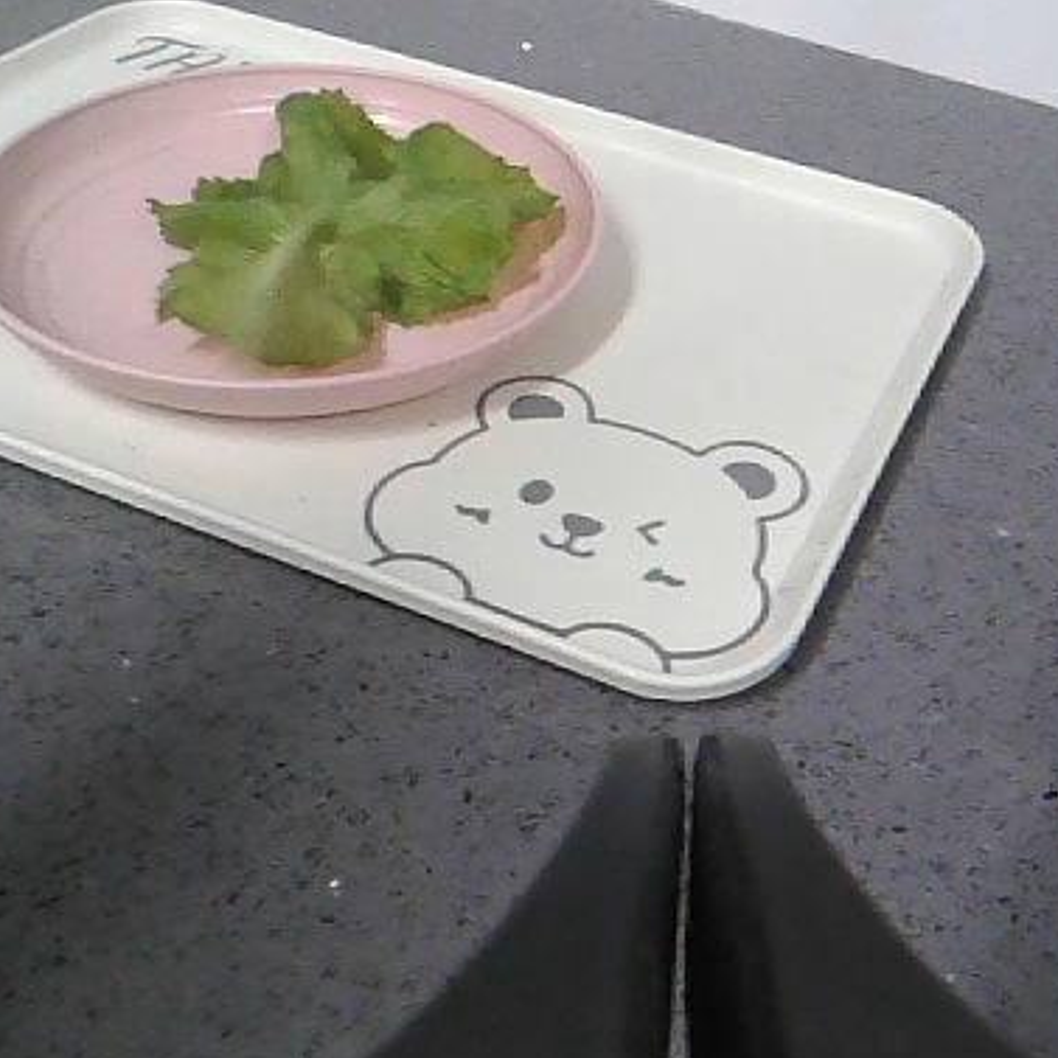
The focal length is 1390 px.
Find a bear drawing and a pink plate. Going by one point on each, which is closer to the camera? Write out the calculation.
Bear drawing: at (585, 523), depth ≈ 38.8 cm
Pink plate: at (65, 253), depth ≈ 45.0 cm
Comparison: 38.8 < 45.0
Answer: bear drawing
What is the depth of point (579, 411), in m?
0.43
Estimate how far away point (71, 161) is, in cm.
47.4
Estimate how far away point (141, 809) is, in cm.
30.4
